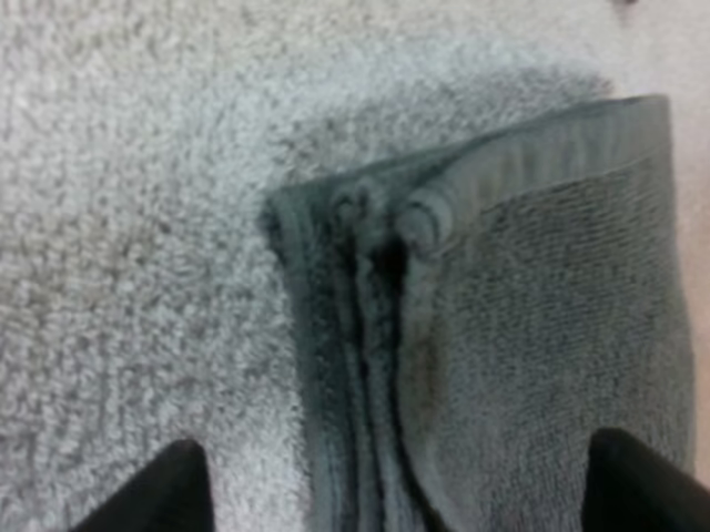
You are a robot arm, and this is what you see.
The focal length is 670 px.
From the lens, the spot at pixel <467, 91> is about 16.2 cm away.
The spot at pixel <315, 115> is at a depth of 12.7 cm.
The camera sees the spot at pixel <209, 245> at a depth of 11.4 cm.
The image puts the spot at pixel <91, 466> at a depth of 10.5 cm.
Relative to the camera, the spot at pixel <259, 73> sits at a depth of 11.6 cm.
